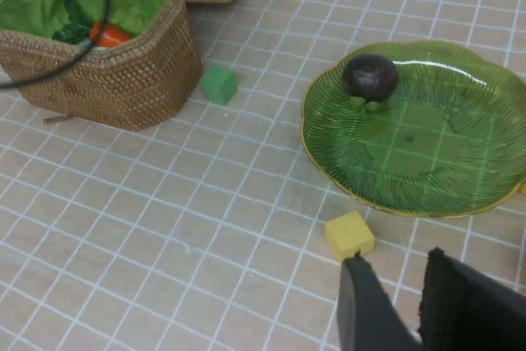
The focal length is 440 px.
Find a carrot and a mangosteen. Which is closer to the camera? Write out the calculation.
Carrot: pixel (111, 37), depth ~ 62.6 cm
Mangosteen: pixel (371, 72), depth ~ 49.6 cm
Compare the depths: 49.6 < 62.6
Closer: mangosteen
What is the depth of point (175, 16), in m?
0.519
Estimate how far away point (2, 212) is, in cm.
55.3
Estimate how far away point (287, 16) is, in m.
0.660
